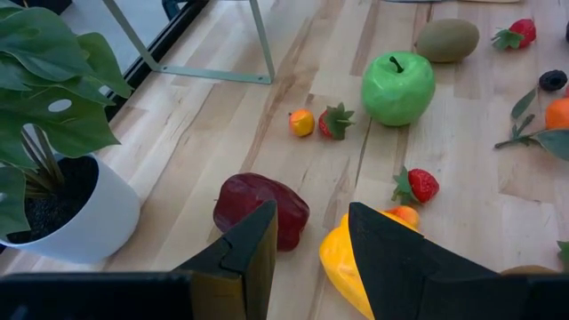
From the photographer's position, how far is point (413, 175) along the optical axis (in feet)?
0.879

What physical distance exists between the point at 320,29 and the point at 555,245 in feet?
1.300

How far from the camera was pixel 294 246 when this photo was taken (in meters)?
0.251

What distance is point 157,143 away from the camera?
37.7cm

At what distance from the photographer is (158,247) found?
0.969ft

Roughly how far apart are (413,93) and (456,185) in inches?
3.91

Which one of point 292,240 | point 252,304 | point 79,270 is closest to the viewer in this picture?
point 252,304

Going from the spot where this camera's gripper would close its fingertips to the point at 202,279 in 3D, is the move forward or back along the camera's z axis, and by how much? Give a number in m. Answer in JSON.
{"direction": "back", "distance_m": 0.073}

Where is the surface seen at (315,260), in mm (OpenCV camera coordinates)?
(26, 89, 264)

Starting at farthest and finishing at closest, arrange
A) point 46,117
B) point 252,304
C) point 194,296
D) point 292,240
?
1. point 292,240
2. point 46,117
3. point 252,304
4. point 194,296

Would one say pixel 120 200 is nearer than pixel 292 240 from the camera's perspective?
No

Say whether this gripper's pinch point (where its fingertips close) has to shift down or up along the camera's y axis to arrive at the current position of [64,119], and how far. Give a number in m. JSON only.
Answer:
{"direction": "up", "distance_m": 0.046}

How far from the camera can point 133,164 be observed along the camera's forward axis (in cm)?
36.4

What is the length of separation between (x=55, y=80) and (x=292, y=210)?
0.183 metres

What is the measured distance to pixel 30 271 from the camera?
0.305 meters

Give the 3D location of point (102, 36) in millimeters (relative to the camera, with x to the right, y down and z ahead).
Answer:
(-141, -96, 218)

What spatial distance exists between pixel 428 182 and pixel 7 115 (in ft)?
1.001

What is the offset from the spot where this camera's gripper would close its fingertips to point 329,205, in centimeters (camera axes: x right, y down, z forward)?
(3.3, 2.4, 18.2)

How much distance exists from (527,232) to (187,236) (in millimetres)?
317

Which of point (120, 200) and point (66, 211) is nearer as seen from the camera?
point (66, 211)

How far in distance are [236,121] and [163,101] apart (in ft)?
0.425

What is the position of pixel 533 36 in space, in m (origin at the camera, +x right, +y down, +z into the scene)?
(0.310, -0.158, 0.358)

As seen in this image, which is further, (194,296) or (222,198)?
(222,198)

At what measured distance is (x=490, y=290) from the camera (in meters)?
0.042

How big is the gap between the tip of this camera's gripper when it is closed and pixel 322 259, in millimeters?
121

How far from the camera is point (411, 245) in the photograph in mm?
70

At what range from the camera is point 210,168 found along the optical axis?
34.1cm
